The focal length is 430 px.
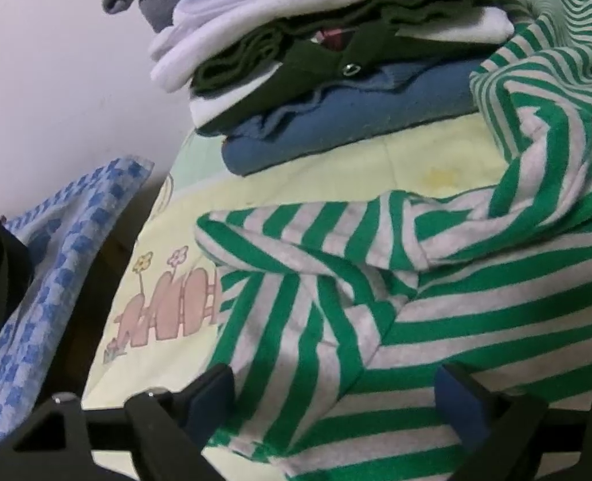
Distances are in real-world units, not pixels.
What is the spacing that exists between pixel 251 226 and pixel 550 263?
0.13 meters

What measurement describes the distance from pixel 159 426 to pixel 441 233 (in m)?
0.12

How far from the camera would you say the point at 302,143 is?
0.28 metres

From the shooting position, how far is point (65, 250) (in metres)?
0.41

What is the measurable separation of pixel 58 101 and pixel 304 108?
0.45 m

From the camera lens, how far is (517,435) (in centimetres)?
7.1

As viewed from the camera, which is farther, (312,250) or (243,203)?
(243,203)

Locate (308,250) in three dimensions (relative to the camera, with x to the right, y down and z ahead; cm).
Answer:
(0.5, 0.4, 17.5)

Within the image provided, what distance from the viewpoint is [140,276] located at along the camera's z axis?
0.29 meters

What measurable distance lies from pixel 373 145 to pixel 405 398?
0.18 m

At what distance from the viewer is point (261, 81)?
9.74 inches

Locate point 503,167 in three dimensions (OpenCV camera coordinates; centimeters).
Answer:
(11.2, -4.1, 20.9)

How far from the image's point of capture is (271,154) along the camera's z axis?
288 mm

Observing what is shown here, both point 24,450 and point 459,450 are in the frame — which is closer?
point 24,450

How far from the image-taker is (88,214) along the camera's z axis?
448 mm

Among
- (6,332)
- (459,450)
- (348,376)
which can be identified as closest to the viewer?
(459,450)

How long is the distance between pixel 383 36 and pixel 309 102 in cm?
6.7

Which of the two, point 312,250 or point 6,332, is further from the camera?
point 6,332

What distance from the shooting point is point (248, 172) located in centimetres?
30.7

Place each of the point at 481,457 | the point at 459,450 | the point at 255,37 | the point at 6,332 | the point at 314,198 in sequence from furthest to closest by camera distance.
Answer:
the point at 6,332
the point at 314,198
the point at 255,37
the point at 459,450
the point at 481,457

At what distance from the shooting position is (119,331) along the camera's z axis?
0.858 feet

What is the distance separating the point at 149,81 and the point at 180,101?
0.05m

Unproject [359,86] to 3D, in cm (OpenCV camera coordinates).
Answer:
(3.7, -9.6, 24.9)
